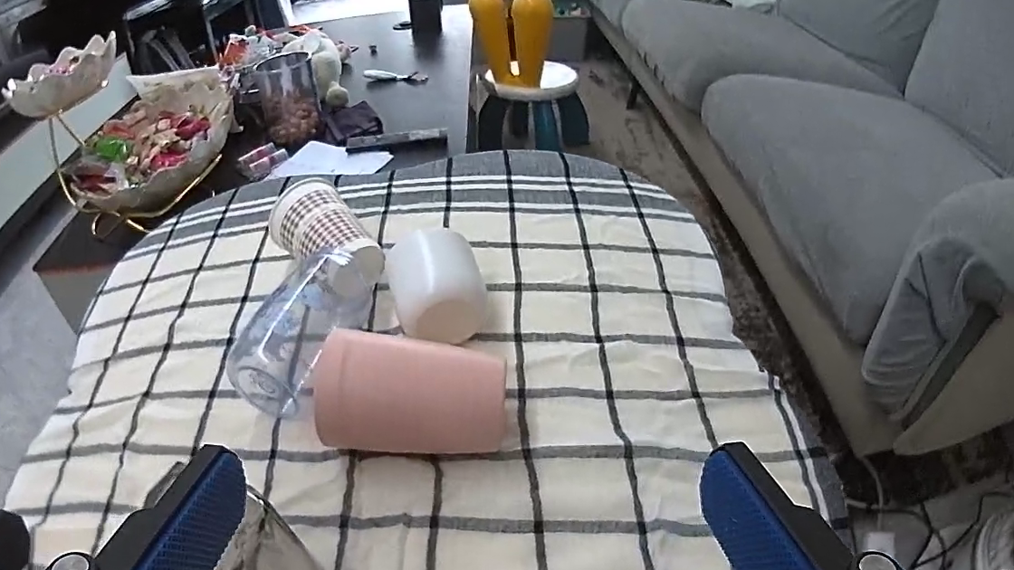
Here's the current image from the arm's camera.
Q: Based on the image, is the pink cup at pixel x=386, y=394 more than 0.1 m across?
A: no
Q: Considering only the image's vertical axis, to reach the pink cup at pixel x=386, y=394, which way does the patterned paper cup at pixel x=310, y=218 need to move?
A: down
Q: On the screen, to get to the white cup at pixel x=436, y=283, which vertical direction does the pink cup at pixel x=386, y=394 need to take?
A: up
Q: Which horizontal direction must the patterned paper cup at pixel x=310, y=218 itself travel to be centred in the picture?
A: right
